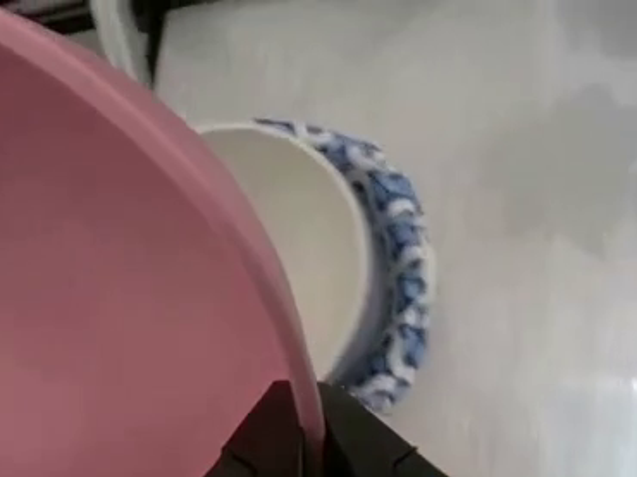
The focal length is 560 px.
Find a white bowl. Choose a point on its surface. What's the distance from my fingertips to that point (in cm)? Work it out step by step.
Where the fingertips would meet: at (295, 407), depth ~ 10.9 cm
White bowl: at (290, 162), depth ~ 28.0 cm
Forward = object depth - fingertip depth = 28.0 - 10.9 = 17.1 cm
Right of the fingertips ~ 1.4 cm
Down from the fingertips ~ -9.4 cm
Straight-line distance = sqrt(forward**2 + right**2 + down**2) = sqrt(17.1**2 + 1.4**2 + (-9.4)**2) = 19.6 cm
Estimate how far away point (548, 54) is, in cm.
35.2
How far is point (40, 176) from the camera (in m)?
0.116
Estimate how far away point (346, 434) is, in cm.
7.9
